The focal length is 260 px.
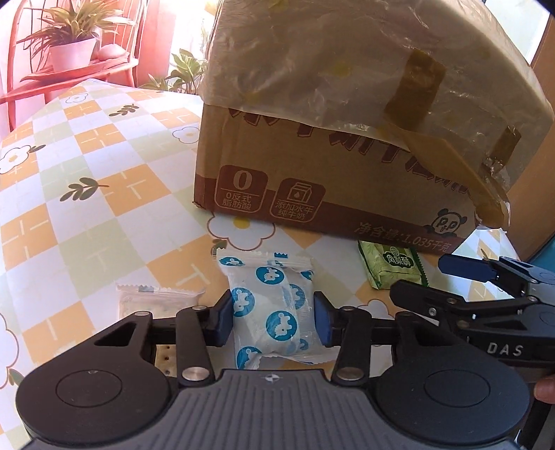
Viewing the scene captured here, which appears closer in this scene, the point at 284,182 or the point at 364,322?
the point at 364,322

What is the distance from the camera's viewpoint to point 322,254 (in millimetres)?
222

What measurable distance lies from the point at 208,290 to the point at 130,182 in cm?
13.1

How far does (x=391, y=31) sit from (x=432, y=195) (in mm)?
144

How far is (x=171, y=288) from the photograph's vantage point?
16.1 cm

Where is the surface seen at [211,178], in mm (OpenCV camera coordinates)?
(-49, -35, 188)

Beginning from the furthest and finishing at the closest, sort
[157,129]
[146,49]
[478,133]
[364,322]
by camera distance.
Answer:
[146,49] > [157,129] > [478,133] > [364,322]

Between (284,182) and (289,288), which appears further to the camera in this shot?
(284,182)

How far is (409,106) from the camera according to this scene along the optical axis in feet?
0.461

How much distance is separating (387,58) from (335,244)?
0.531ft

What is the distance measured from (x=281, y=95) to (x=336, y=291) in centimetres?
14.8

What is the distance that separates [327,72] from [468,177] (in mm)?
106

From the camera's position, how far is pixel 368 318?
0.091 metres

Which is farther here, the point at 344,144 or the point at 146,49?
the point at 146,49

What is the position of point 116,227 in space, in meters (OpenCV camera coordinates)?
(-0.128, 0.001, 0.180)

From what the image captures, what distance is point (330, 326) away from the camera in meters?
0.100

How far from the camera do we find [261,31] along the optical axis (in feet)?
0.373

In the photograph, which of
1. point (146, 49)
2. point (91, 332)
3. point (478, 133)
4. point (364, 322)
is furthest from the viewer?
point (146, 49)

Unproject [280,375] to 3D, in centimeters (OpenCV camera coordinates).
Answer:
(0.1, 3.8, 5.9)

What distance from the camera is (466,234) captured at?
0.240m

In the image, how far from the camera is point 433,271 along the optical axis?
0.250 m

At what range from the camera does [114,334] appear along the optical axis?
7.4 centimetres

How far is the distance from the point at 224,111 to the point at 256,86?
0.085 feet
